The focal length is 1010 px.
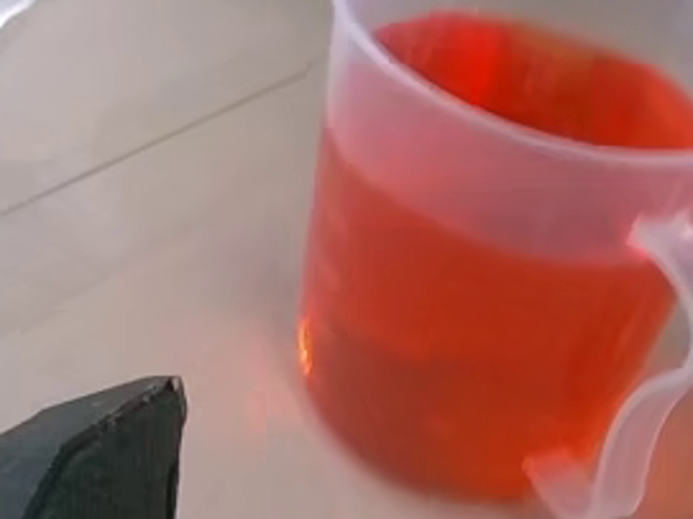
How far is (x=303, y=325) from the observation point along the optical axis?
0.249m

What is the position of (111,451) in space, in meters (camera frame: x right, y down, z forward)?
(-0.018, 0.015, 0.081)

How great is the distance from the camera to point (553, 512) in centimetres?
23.0

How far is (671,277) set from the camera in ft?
0.578

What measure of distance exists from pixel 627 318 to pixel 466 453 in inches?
1.99

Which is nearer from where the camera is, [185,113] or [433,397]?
[433,397]

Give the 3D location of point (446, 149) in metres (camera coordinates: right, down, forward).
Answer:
(0.018, -0.019, 0.178)

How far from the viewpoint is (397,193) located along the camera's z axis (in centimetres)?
19.1

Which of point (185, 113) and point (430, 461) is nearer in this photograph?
point (430, 461)

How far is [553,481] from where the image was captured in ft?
0.738

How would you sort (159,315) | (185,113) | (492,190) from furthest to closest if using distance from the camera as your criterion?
(185,113) > (159,315) > (492,190)

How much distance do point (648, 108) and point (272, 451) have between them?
4.53 inches

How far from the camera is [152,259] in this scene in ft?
0.906

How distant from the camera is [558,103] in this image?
0.237m

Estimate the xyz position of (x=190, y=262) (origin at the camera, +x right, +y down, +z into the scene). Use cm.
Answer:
(-4.1, 0.1, 27.7)

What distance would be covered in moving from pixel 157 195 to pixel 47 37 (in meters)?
0.086

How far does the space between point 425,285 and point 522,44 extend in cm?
6.9

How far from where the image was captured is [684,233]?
17.6 centimetres

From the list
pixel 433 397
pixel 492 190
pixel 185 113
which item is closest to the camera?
pixel 492 190

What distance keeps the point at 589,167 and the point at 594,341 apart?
0.042 meters

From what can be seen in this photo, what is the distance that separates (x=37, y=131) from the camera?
31.0cm
